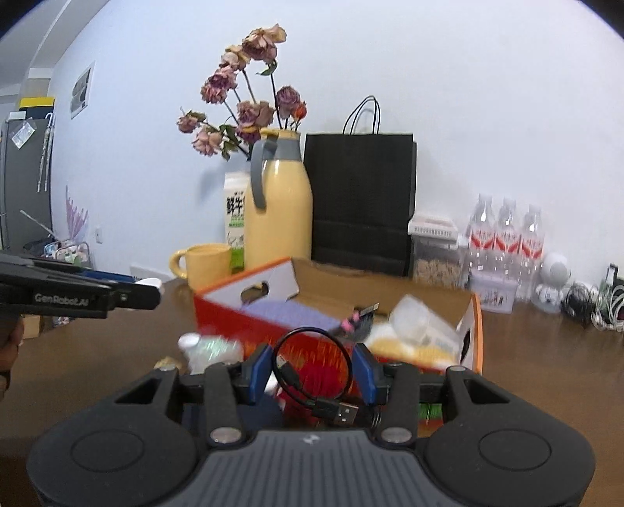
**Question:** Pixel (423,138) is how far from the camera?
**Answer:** ~23.2 inches

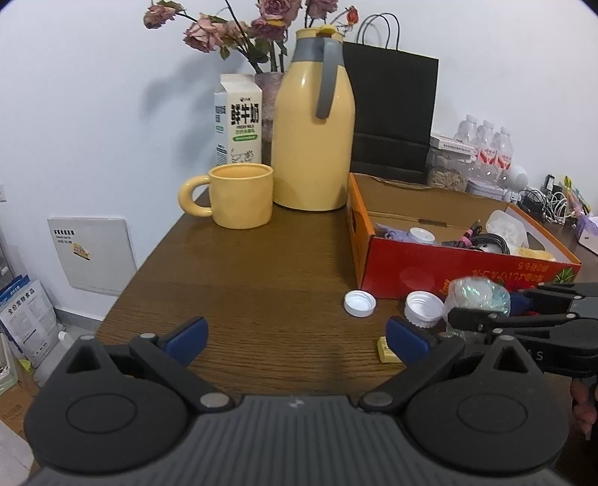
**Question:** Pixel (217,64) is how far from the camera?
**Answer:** ~21.7 inches

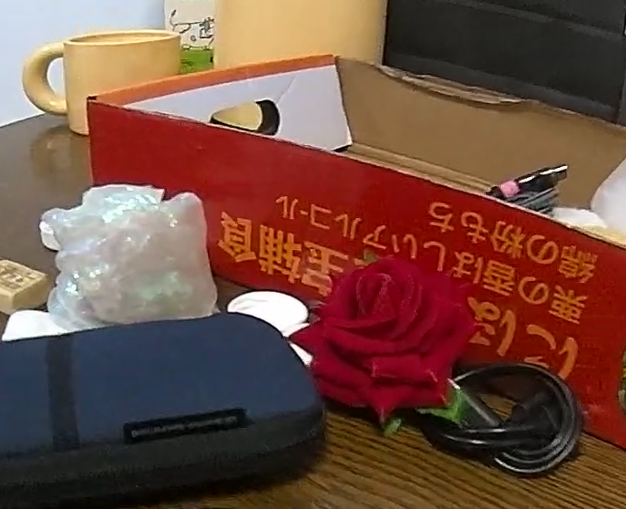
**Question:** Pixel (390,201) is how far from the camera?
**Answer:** ~9.3 inches

